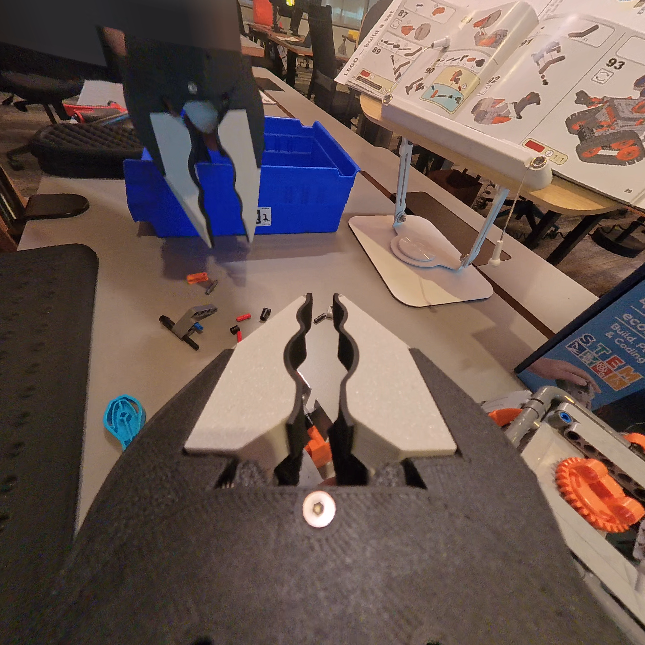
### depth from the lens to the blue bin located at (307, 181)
36.3 centimetres

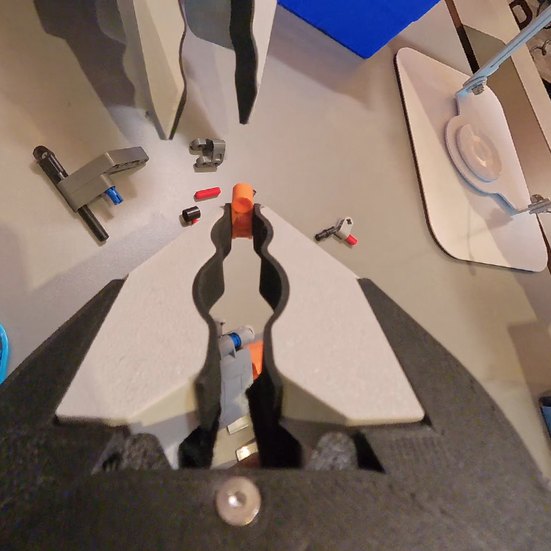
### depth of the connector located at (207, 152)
22.3 centimetres

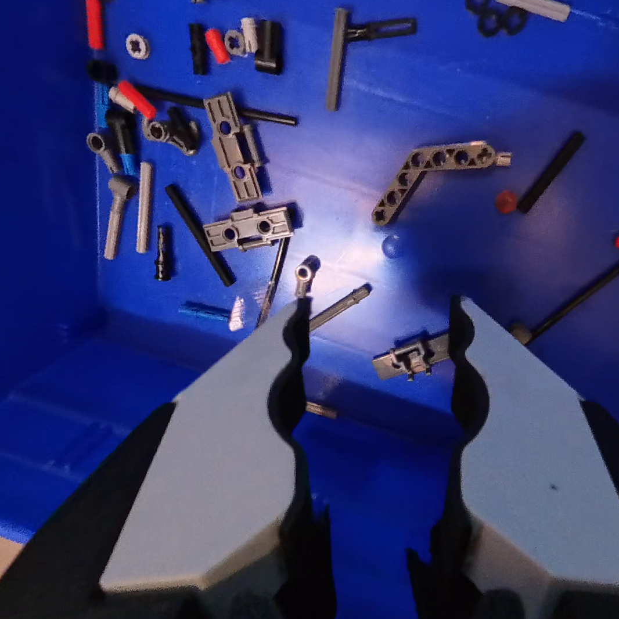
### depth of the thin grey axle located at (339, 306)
20.5 centimetres

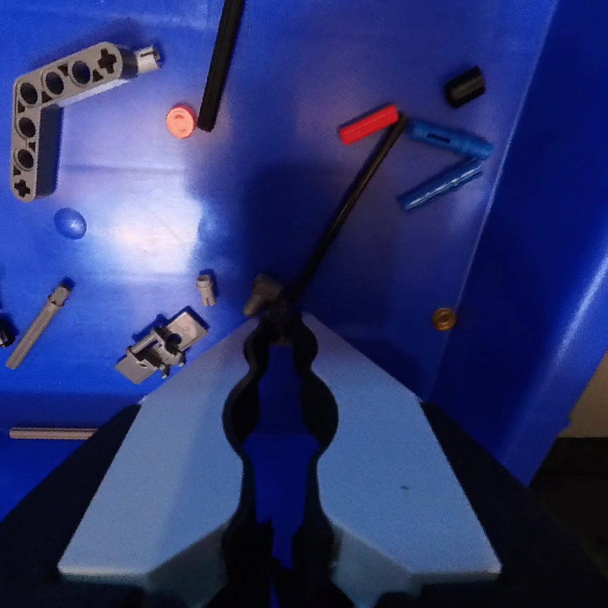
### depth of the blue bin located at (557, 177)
12.0 centimetres

